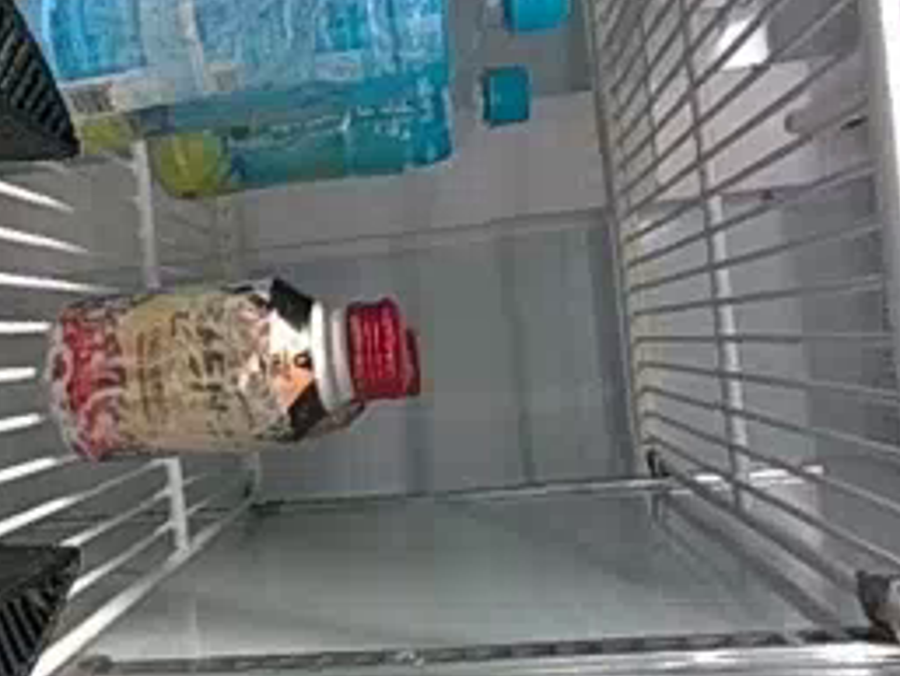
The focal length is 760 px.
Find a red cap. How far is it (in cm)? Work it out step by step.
Pixel: (379, 338)
Edge pixels: (378, 307), (388, 397)
Apparent span = √((388 - 378)² + (397 - 307)²) = 91 px
True span ≈ 3.4 cm
Depth = focal length · true span / apparent span = 760 · 3.4 / 91 = 28.4 cm
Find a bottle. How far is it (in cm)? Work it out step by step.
Pixel: (208, 369)
Edge pixels: (50, 385), (413, 350)
Apparent span = √((413 - 50)² + (385 - 350)²) = 365 px
True span ≈ 13.4 cm
Depth = focal length · true span / apparent span = 760 · 13.4 / 365 = 27.9 cm
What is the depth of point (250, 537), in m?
0.466
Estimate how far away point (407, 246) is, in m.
0.563
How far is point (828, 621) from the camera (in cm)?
25.0
